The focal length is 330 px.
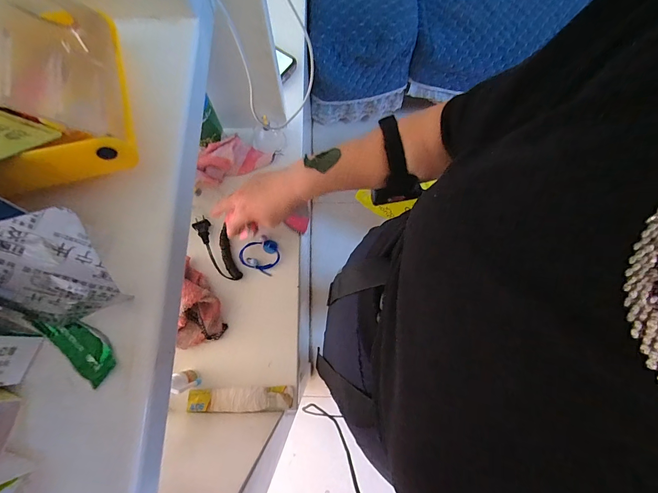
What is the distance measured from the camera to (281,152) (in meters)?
0.599

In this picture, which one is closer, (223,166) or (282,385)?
(282,385)

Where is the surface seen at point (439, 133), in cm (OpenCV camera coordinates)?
(12.2, -12.5, 36.8)

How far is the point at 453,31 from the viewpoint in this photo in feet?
4.021

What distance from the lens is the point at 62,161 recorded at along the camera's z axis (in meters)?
0.134

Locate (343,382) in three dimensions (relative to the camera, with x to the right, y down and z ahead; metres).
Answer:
(0.015, 0.147, 0.361)

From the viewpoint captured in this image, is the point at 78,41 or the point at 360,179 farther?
the point at 360,179

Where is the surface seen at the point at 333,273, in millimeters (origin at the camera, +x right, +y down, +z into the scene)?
(18, 113, 1413)

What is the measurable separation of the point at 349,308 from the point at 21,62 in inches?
12.53

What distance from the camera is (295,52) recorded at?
105.8cm

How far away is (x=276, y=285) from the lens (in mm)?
542

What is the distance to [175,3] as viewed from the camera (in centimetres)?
17.6

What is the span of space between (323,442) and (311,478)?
0.397ft

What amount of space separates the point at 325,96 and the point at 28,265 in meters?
1.435

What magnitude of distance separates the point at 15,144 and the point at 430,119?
0.358 meters

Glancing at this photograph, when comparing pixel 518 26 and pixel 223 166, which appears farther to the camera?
pixel 518 26

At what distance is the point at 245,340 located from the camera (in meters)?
0.519

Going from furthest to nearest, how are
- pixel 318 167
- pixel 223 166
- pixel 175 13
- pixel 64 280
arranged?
pixel 223 166
pixel 318 167
pixel 175 13
pixel 64 280

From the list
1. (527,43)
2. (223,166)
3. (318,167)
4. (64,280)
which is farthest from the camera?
(527,43)

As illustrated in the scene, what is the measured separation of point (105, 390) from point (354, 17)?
1.315 metres

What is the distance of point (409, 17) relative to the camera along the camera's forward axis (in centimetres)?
115.7

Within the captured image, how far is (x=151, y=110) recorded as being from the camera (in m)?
0.171

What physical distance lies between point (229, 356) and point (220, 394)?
53 millimetres
